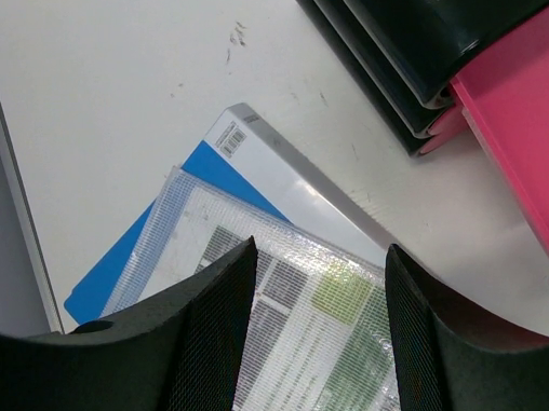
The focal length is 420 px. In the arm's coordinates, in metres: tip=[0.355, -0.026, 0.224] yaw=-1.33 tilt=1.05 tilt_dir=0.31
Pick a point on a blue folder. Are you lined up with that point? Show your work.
Blue folder: at (224, 170)
Going straight down, the gripper lands at: (359, 262)
Offset right in the picture ≈ -0.118 m
Offset up in the picture ≈ 0.077 m
Picture right, in the arm's axes = (cos(yaw), sin(yaw)) = (cos(-1.33), sin(-1.33)) = (0.238, -0.971)
Picture up, in the arm's axes = (-sin(yaw), cos(yaw)) = (0.971, 0.238)
Move = offset right × picture right + offset up × picture up = -0.118 × (0.238, -0.971) + 0.077 × (0.971, 0.238) = (0.047, 0.133) m
Target = tip + move = (0.355, -0.026) + (0.047, 0.133) = (0.402, 0.107) m
Distance to move = √(0.047² + 0.133²) = 0.141 m
Lined up (within 0.02 m)? 0.141 ≥ 0.02, so no
